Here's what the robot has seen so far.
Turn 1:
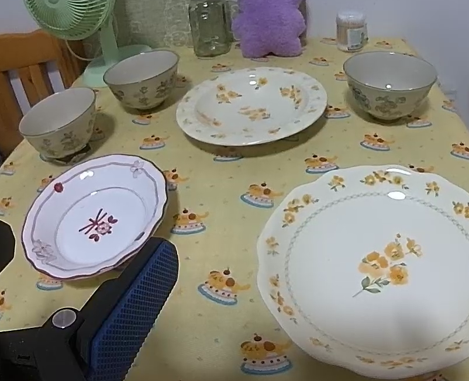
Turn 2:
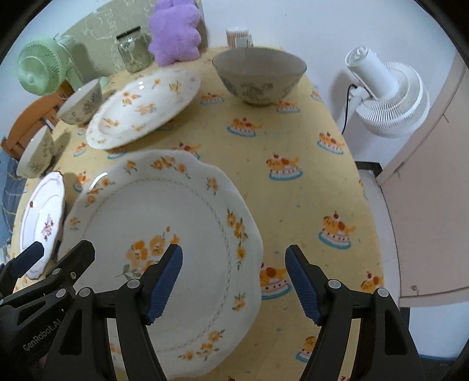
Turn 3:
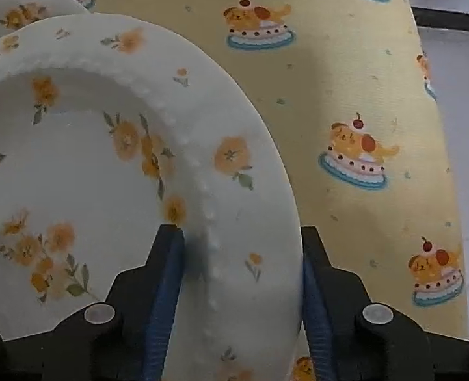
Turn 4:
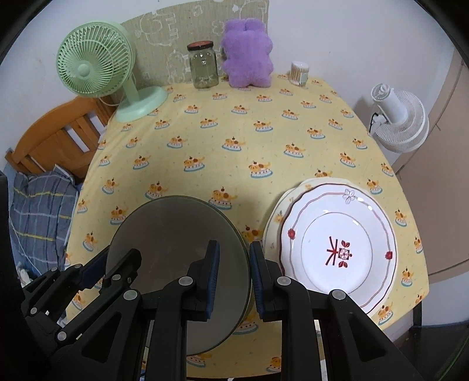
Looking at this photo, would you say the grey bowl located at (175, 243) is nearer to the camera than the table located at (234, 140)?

yes

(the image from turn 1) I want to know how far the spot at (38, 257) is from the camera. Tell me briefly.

Looks like 12.8 inches.

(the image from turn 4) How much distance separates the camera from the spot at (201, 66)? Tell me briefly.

It's roughly 14.8 inches from the lens.

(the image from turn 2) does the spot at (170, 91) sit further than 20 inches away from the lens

no

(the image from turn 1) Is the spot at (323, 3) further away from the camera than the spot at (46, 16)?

yes

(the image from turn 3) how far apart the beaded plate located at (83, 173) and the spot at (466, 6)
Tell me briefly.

About 47.0 inches apart.

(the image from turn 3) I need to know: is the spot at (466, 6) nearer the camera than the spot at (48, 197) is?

no

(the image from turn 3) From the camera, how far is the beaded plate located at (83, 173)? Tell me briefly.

It's about 5.3 inches away.

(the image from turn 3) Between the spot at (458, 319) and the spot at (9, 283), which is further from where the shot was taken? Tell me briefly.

The more distant is the spot at (458, 319).

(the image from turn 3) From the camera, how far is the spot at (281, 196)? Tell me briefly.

Roughly 4.2 inches from the viewpoint.

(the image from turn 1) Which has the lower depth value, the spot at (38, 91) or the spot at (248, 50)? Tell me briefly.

Should be the spot at (248, 50).

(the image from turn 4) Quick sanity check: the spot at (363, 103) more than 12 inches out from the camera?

yes

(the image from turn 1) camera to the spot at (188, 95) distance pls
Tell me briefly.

20.5 inches or so.

